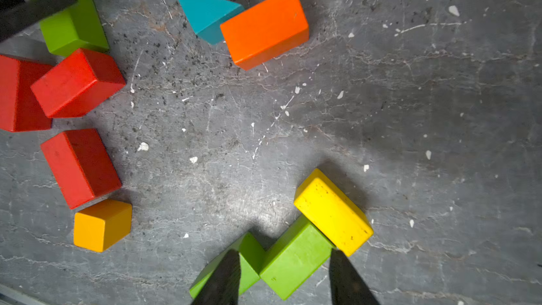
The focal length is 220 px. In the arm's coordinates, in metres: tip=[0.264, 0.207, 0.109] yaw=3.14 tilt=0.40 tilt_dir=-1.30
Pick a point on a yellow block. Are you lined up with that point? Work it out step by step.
Yellow block: at (102, 221)
Spot straight below the gripper: (301, 198)
Error right in the picture ≈ -0.170 m
Error up in the picture ≈ -0.027 m
Picture right, in the arm's axes = (cos(yaw), sin(yaw)) = (cos(3.14), sin(3.14)) = (-1.000, 0.002)
Picture up, in the arm's axes = (-sin(yaw), cos(yaw)) = (-0.002, -1.000)
Move = error right * picture right + error up * picture up = -0.170 * (-1.000, 0.002) + (-0.027) * (-0.002, -1.000) = (0.170, 0.027) m
New position = tip + move = (0.264, 0.207) + (0.170, 0.027) = (0.434, 0.234) m
Length of the move = sqrt(0.170^2 + 0.027^2) = 0.172 m
Lined up (within 0.02 m)? 0.172 >= 0.02, so no
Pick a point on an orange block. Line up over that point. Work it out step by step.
Orange block: at (269, 28)
Spot straight below the gripper: (301, 198)
Error right in the picture ≈ -0.023 m
Error up in the picture ≈ 0.116 m
Picture right, in the arm's axes = (cos(yaw), sin(yaw)) = (cos(3.14), sin(3.14)) = (-1.000, 0.002)
Picture up, in the arm's axes = (-sin(yaw), cos(yaw)) = (-0.002, -1.000)
Move = error right * picture right + error up * picture up = -0.023 * (-1.000, 0.002) + 0.116 * (-0.002, -1.000) = (0.023, -0.116) m
New position = tip + move = (0.264, 0.207) + (0.023, -0.116) = (0.287, 0.091) m
Length of the move = sqrt(0.023^2 + (-0.116)^2) = 0.118 m
Already lined up (within 0.02 m)? 0.118 >= 0.02, so no
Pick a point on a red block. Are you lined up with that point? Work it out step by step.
Red block: at (81, 82)
Spot straight below the gripper: (301, 198)
Error right in the picture ≈ -0.178 m
Error up in the picture ≈ 0.083 m
Picture right, in the arm's axes = (cos(yaw), sin(yaw)) = (cos(3.14), sin(3.14)) = (-1.000, 0.002)
Picture up, in the arm's axes = (-sin(yaw), cos(yaw)) = (-0.002, -1.000)
Move = error right * picture right + error up * picture up = -0.178 * (-1.000, 0.002) + 0.083 * (-0.002, -1.000) = (0.178, -0.083) m
New position = tip + move = (0.264, 0.207) + (0.178, -0.083) = (0.442, 0.124) m
Length of the move = sqrt(0.178^2 + (-0.083)^2) = 0.196 m
Lined up (within 0.02 m)? 0.196 >= 0.02, so no
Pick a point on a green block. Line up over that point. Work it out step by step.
Green block: at (72, 30)
Spot straight below the gripper: (301, 198)
Error right in the picture ≈ -0.182 m
Error up in the picture ≈ 0.122 m
Picture right, in the arm's axes = (cos(yaw), sin(yaw)) = (cos(3.14), sin(3.14)) = (-1.000, 0.002)
Picture up, in the arm's axes = (-sin(yaw), cos(yaw)) = (-0.002, -1.000)
Move = error right * picture right + error up * picture up = -0.182 * (-1.000, 0.002) + 0.122 * (-0.002, -1.000) = (0.182, -0.122) m
New position = tip + move = (0.264, 0.207) + (0.182, -0.122) = (0.446, 0.085) m
Length of the move = sqrt(0.182^2 + (-0.122)^2) = 0.219 m
Already lined up (within 0.02 m)? 0.219 >= 0.02, so no
